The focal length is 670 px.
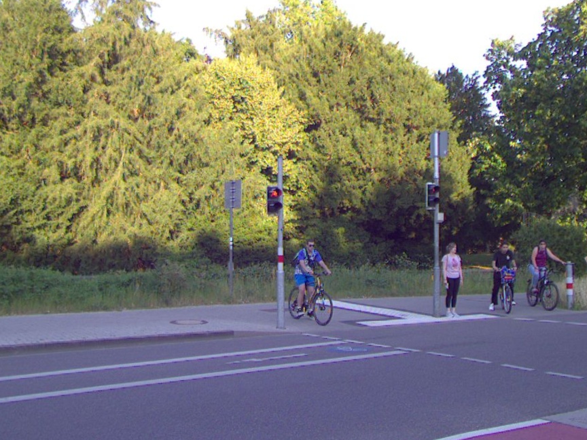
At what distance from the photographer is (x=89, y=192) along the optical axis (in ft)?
115

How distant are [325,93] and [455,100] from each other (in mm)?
21153

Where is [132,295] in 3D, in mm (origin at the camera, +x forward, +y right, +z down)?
(17132, -4183, 1870)

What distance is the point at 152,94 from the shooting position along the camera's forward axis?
114 feet

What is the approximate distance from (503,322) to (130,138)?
25903mm

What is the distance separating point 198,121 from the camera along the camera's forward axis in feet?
115

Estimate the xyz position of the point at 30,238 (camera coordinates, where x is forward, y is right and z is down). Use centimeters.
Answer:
(3303, -1330, 92)

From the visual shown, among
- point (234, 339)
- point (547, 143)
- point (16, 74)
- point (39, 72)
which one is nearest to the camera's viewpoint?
point (234, 339)

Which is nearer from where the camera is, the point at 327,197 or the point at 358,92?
the point at 327,197

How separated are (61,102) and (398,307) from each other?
24.4 meters

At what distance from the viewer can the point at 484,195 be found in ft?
168

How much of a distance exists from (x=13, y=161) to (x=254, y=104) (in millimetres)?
14001

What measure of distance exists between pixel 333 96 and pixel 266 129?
678 cm

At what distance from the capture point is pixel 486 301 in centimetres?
1827

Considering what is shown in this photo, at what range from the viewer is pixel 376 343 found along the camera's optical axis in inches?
428

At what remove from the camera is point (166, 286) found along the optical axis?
59.2ft

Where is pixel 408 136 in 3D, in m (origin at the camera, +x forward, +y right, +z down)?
(38.57, 6.49, -4.54)

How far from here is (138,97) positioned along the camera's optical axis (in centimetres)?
3697

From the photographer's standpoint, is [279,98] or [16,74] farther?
[279,98]

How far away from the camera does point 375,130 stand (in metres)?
38.5

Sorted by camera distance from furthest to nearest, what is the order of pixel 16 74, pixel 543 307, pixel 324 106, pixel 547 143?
1. pixel 547 143
2. pixel 324 106
3. pixel 16 74
4. pixel 543 307

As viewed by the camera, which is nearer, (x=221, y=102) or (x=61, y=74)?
(x=61, y=74)

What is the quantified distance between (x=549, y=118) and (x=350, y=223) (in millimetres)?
18060
